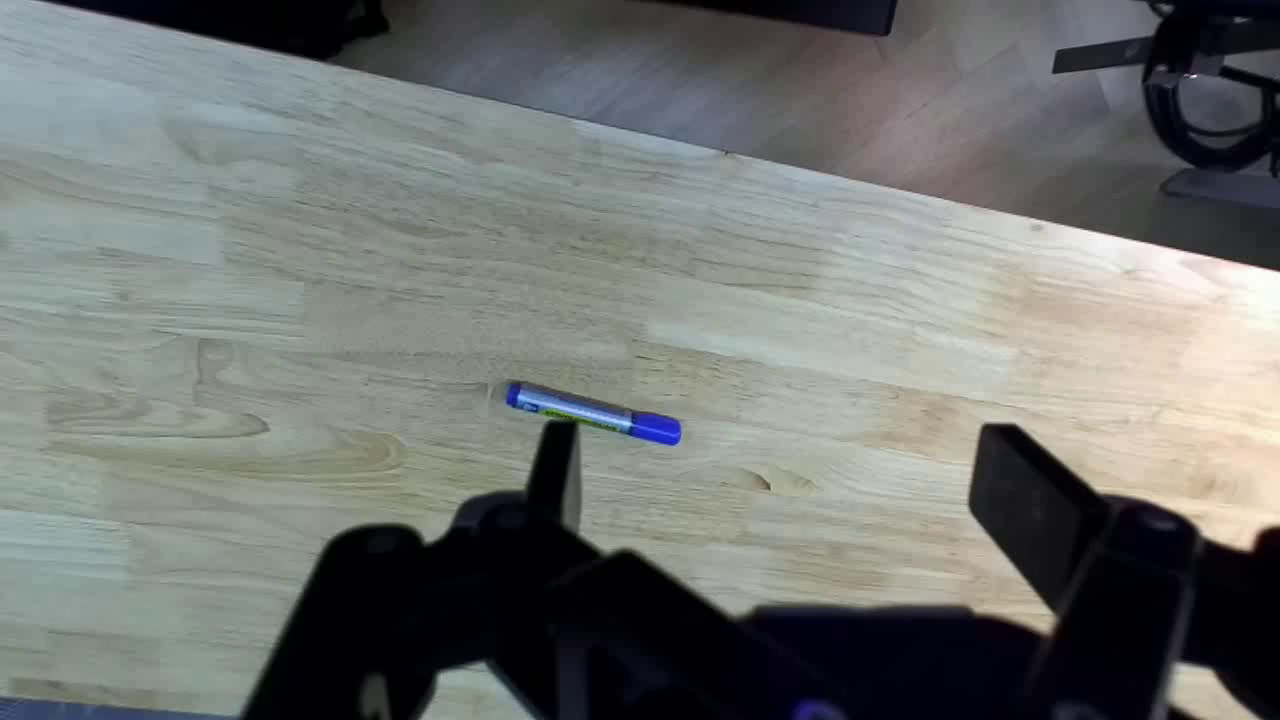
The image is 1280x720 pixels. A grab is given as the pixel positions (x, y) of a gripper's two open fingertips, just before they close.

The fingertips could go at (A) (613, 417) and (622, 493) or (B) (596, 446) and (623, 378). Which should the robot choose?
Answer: B

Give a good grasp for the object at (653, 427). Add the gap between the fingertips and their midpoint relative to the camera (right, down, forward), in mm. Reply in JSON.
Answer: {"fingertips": [[589, 432], [603, 386]], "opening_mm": 38, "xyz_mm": [-34, 33, 532]}

